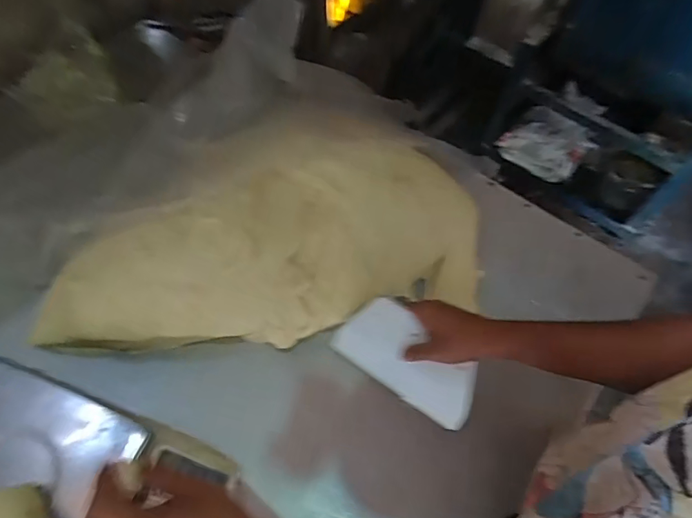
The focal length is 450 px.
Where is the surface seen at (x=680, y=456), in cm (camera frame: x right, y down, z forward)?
(19.9, 11.8, 27.0)

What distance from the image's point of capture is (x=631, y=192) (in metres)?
1.73

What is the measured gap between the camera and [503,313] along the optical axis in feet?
2.38

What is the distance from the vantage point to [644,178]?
73.84 inches

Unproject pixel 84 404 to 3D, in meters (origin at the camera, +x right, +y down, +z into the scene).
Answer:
(-0.318, 0.177, 0.526)

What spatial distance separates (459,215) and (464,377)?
0.872 ft

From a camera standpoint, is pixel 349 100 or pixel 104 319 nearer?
pixel 104 319

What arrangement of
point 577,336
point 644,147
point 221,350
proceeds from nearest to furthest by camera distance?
point 577,336 < point 221,350 < point 644,147

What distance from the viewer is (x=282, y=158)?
2.165ft

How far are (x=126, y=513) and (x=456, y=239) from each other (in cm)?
52.8

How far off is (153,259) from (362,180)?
317mm

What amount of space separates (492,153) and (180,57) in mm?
1287

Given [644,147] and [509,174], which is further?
[509,174]

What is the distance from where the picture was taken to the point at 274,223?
61.8cm

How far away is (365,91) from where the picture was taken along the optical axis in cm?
92.6

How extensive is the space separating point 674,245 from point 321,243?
1.75 m

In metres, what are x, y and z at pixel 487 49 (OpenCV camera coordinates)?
(0.531, -0.784, 1.710)

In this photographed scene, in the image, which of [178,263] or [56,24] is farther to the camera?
[56,24]

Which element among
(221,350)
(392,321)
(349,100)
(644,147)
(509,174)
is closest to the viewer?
(392,321)

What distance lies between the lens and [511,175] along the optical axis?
6.214 feet

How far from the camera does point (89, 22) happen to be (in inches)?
42.83

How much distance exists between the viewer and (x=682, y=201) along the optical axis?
5.871 ft

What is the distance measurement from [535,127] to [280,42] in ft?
4.68
